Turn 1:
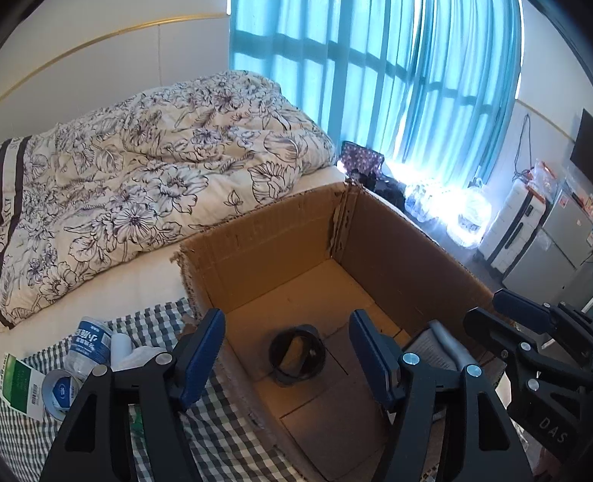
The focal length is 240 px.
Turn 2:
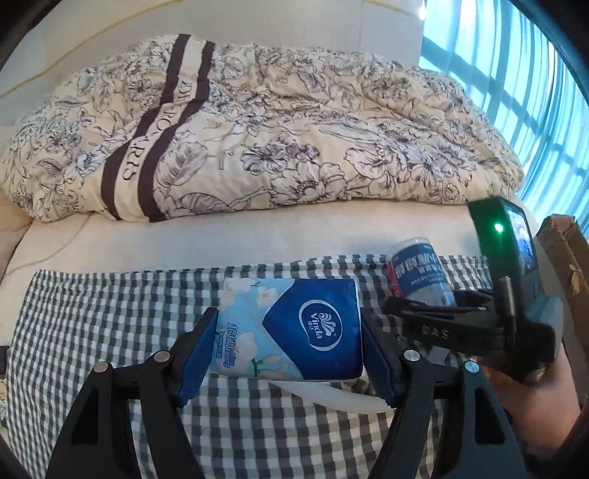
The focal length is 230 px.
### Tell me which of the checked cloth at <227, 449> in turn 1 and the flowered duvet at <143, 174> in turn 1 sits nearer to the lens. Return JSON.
{"value": "checked cloth"}

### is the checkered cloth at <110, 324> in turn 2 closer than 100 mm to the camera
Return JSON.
{"value": false}

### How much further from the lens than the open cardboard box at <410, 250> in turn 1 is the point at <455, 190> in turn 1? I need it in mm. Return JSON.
{"value_mm": 1283}

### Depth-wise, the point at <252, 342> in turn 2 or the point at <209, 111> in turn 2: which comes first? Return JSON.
{"value": "point at <252, 342> in turn 2"}

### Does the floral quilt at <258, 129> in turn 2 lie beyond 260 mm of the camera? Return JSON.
{"value": true}

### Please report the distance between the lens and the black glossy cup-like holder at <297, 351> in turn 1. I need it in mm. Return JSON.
{"value_mm": 260}

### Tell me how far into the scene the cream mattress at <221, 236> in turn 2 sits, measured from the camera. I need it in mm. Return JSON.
{"value_mm": 296}

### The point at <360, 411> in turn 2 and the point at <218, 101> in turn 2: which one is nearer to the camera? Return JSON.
{"value": "point at <360, 411> in turn 2"}

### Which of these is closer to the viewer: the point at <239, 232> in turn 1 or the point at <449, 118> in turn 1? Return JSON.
{"value": "point at <239, 232> in turn 1"}

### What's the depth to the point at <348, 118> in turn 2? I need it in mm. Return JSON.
{"value_mm": 394}

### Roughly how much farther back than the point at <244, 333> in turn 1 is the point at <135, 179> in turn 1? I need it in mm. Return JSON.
{"value_mm": 128}

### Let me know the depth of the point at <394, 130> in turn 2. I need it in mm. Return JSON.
{"value_mm": 363}

